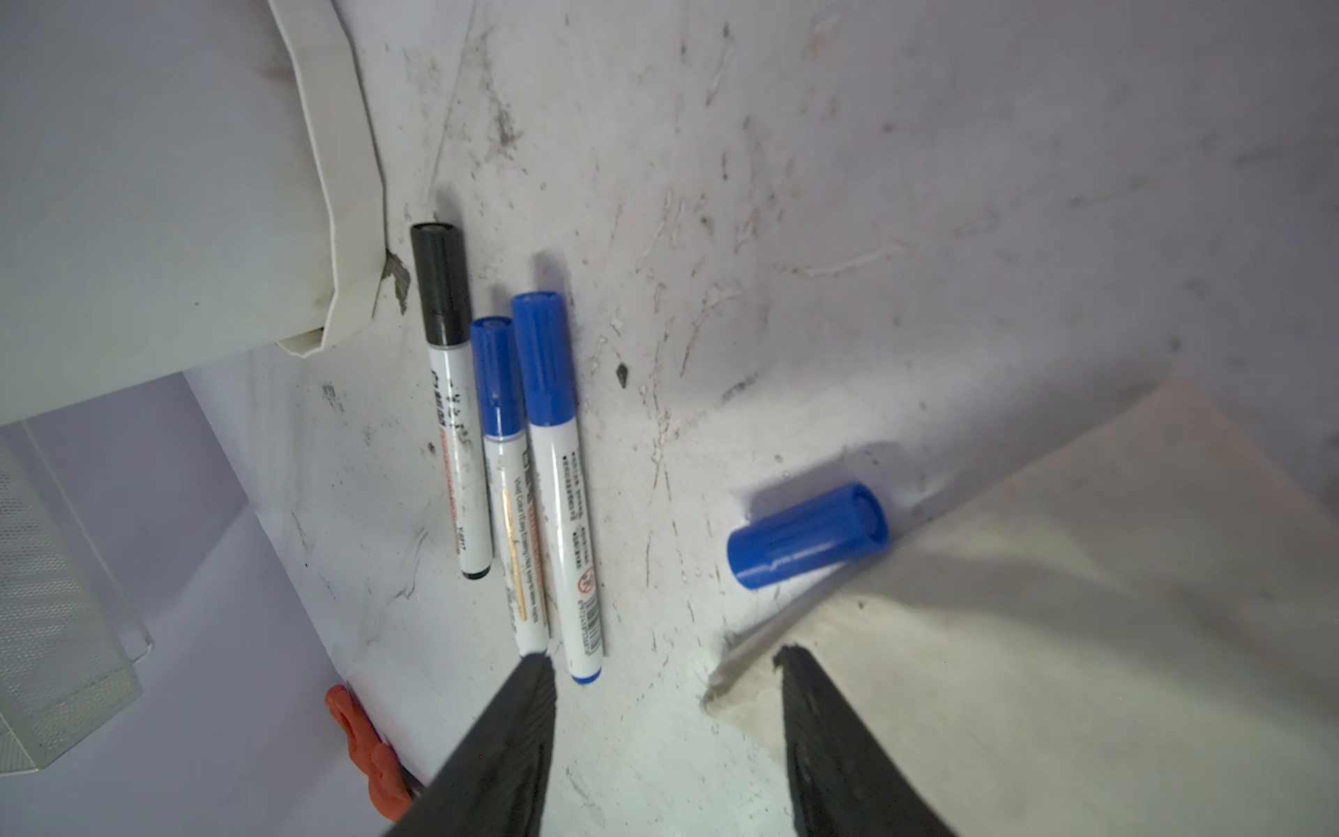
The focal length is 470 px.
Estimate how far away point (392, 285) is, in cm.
18.2
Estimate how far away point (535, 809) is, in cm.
8.3
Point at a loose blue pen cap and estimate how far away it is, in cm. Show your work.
Location: (807, 537)
Edges: (727, 558), (884, 513)
Size in pixels = √((884 − 727)² + (558 − 513)²) = 163 px
True size ≈ 3.7 cm
Distance = focal length × true size ÷ size in pixels = 470 × 3.7 ÷ 163 = 10.7 cm
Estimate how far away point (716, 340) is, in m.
0.11
